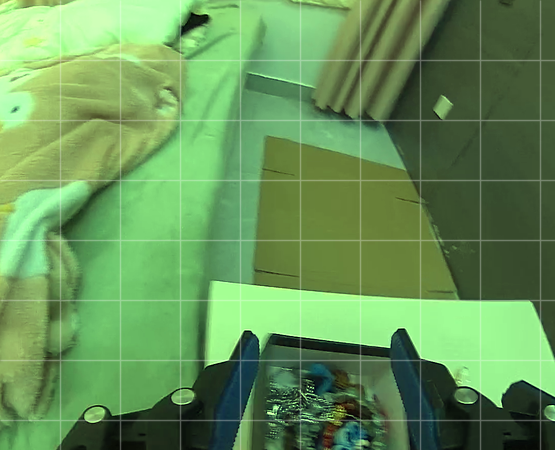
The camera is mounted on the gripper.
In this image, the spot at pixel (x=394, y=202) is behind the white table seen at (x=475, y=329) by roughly 918 millimetres.
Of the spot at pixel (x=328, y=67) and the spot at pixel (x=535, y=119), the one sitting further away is the spot at pixel (x=328, y=67).
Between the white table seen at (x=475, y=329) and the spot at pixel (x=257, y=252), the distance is 659 millimetres.
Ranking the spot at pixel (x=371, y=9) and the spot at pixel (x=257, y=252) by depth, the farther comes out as the spot at pixel (x=371, y=9).
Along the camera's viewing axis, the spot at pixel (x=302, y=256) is 915 millimetres out.
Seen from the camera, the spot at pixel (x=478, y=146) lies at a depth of 948 millimetres.
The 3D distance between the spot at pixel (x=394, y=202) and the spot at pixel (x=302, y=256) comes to 537 millimetres.
